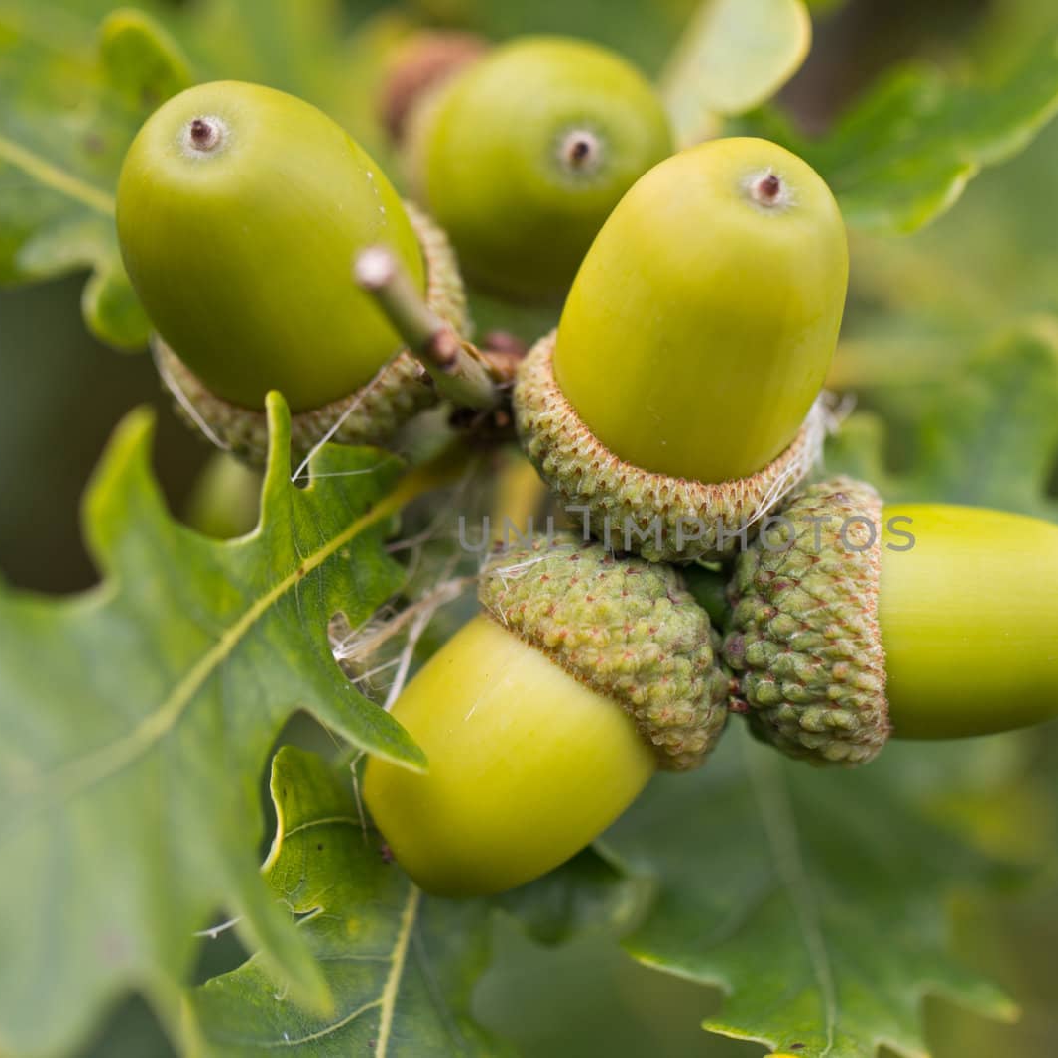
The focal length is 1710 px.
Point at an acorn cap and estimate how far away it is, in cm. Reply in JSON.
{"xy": [346, 411], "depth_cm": 9.9}
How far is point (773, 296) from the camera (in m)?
0.09
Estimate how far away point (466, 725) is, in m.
0.09
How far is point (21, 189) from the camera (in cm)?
11.7
